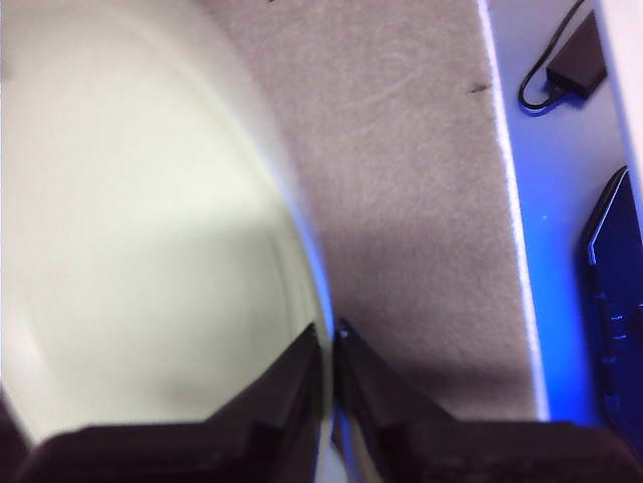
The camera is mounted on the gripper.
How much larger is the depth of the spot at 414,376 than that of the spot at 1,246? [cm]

around 4.1 cm

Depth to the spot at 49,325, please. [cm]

around 18.6 cm

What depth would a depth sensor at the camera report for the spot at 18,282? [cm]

around 18.4 cm

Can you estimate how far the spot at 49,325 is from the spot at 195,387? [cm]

around 6.7 cm

